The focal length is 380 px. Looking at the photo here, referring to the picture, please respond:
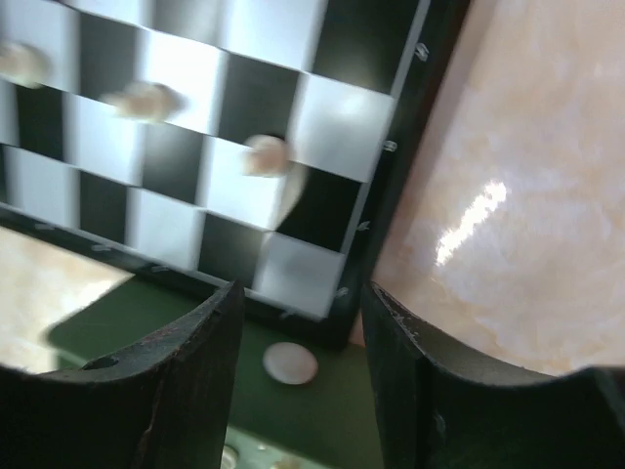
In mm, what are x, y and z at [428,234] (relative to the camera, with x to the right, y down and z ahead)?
(50, -1, 164)

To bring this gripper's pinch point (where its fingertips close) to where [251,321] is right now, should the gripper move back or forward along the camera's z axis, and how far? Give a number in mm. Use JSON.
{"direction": "forward", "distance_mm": 29}

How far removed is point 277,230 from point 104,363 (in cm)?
9.6

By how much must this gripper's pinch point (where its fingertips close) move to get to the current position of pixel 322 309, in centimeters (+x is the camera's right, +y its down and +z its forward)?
(0.8, 1.1, 2.0)

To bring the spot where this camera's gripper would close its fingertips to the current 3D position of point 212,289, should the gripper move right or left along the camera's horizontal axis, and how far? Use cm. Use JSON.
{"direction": "left", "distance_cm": 4.3}

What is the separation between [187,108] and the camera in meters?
0.149

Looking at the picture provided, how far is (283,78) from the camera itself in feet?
0.452

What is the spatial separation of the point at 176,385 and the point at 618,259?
16.9cm

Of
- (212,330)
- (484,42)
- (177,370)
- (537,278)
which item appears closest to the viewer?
(177,370)

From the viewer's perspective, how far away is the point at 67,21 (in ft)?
0.482

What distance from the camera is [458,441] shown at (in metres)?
0.060

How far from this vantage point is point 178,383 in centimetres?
7.3

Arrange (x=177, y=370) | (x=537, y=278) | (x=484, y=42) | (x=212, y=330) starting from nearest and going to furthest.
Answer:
1. (x=177, y=370)
2. (x=212, y=330)
3. (x=484, y=42)
4. (x=537, y=278)

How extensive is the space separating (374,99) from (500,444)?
0.113 m

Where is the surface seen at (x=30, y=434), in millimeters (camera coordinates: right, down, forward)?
(-29, 20, 39)

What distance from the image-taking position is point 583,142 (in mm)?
139

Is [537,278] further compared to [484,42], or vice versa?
[537,278]

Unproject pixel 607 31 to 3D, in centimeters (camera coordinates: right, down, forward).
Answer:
(9.8, -6.8, 12.6)

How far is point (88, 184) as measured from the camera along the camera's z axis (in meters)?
0.172

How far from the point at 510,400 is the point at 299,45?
0.414 feet

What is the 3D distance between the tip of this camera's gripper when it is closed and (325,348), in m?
0.042

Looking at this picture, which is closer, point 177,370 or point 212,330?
point 177,370

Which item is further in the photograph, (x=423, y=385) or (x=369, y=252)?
(x=369, y=252)

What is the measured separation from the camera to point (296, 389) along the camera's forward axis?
0.152 m

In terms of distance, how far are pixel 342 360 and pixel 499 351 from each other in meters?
0.073

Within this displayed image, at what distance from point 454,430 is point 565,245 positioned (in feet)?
0.415

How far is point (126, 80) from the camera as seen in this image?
150mm
